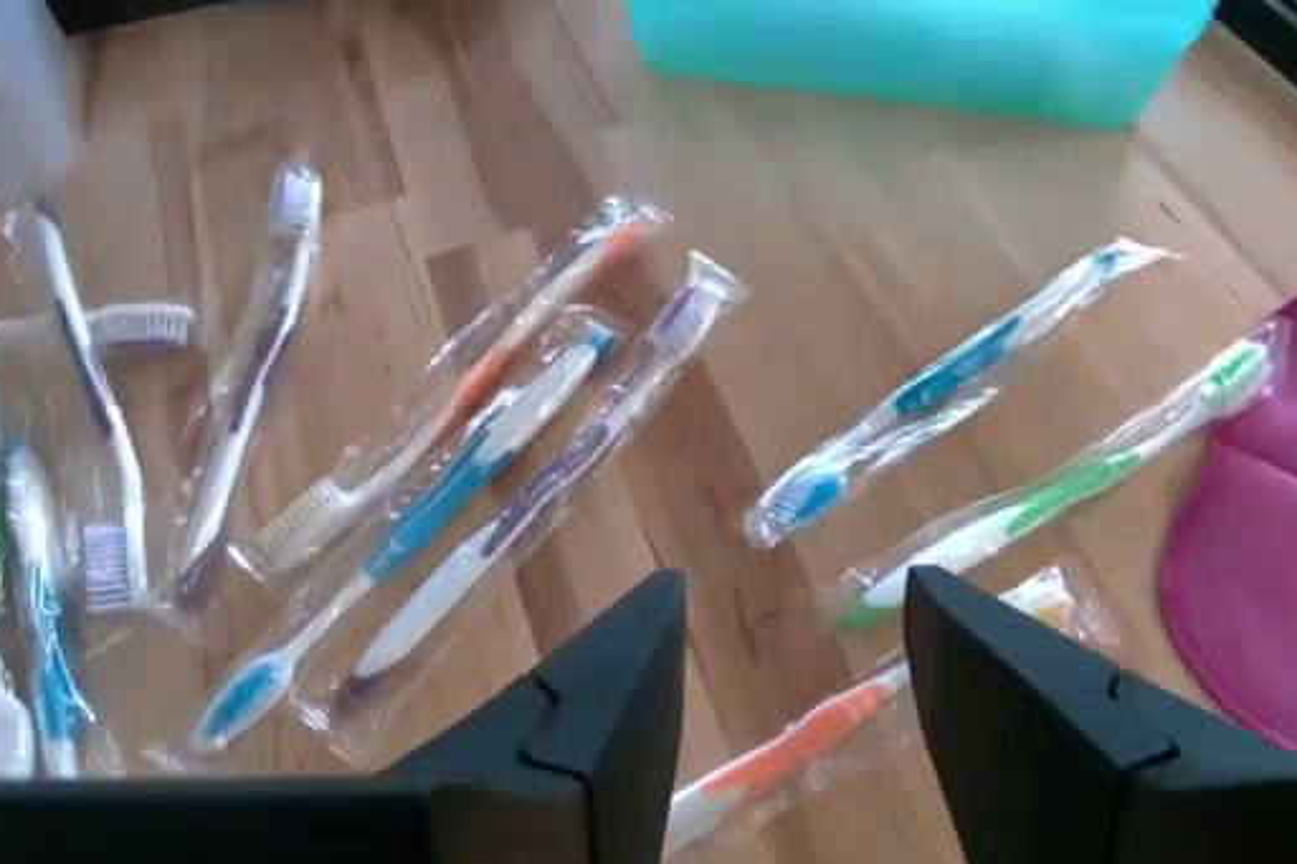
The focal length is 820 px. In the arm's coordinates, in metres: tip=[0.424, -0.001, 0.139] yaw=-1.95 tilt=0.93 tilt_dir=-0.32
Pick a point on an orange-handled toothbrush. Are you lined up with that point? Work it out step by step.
Orange-handled toothbrush: pixel (789, 743)
Going straight down, the gripper lands at: (804, 796)
Gap right in the image ≈ -0.003 m
Gap up in the image ≈ 0.014 m
Image right, in the arm's axes = (cos(yaw), sin(yaw)) = (cos(-1.95), sin(-1.95)) = (-0.370, -0.929)
Image up, in the arm's axes = (-sin(yaw), cos(yaw)) = (0.929, -0.370)
Move = gap right * image right + gap up * image up = -0.003 * (-0.370, -0.929) + 0.014 * (0.929, -0.370) = (0.014, -0.002) m
New position = tip + move = (0.424, -0.001) + (0.014, -0.002) = (0.438, -0.003) m
Length of the move = sqrt(0.014^2 + (-0.002)^2) = 0.014 m
Lined up (within 0.02 m)? 0.014 < 0.02, so yes
